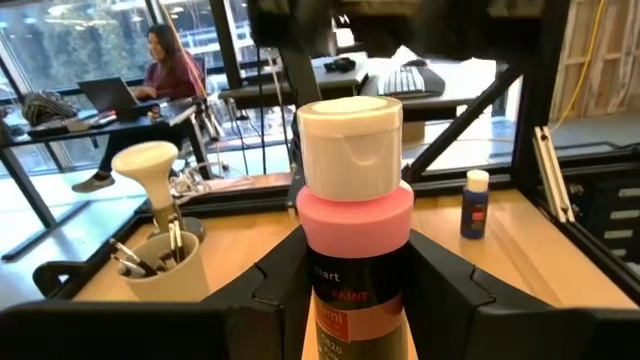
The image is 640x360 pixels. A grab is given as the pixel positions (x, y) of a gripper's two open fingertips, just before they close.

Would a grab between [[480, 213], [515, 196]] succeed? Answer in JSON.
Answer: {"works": false, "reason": "misses"}

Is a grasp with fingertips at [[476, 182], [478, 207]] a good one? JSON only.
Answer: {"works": true}

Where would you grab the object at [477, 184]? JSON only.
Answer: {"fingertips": [[454, 192], [497, 196]]}

